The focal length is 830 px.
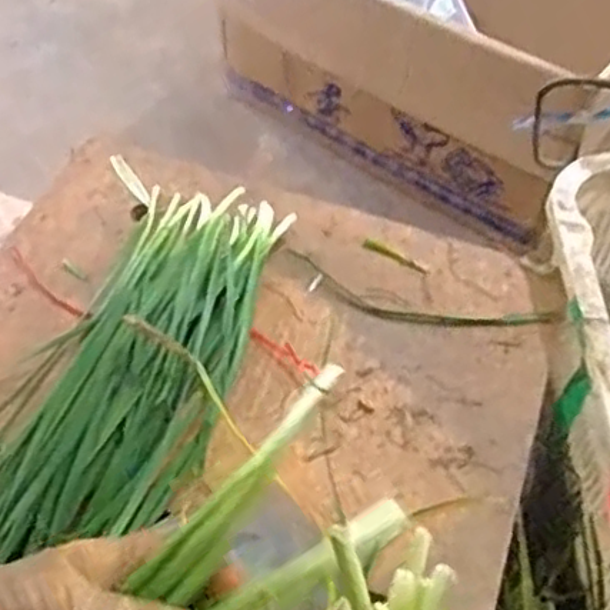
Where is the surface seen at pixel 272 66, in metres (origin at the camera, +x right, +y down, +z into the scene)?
(-0.053, -0.384, 1.339)

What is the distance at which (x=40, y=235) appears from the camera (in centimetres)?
82.4

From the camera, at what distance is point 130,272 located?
2.543 ft

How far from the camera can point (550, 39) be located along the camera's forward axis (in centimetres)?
131.6

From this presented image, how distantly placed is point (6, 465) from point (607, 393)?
0.482 meters

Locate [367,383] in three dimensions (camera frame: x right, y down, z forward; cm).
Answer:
(5.4, 6.8, 72.4)

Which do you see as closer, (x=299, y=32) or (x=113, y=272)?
(x=113, y=272)

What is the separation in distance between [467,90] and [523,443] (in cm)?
59.7

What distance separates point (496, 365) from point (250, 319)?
0.219 m

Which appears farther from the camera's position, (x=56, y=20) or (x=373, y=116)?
(x=56, y=20)

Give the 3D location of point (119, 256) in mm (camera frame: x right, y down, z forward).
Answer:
(-182, -48, 806)

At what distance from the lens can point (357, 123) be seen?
1.299 meters

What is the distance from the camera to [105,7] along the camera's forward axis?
68.41 inches

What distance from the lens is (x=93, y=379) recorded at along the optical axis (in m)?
0.679

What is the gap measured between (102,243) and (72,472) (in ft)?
0.853

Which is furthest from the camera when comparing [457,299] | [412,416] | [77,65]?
[77,65]

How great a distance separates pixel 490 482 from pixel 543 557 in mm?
206

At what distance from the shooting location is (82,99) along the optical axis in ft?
5.148

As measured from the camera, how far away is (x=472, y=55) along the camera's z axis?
110.0 centimetres

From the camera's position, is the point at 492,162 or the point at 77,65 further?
the point at 77,65

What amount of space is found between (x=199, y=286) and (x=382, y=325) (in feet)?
0.565

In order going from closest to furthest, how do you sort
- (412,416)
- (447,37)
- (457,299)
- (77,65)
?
1. (412,416)
2. (457,299)
3. (447,37)
4. (77,65)

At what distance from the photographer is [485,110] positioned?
1.144m
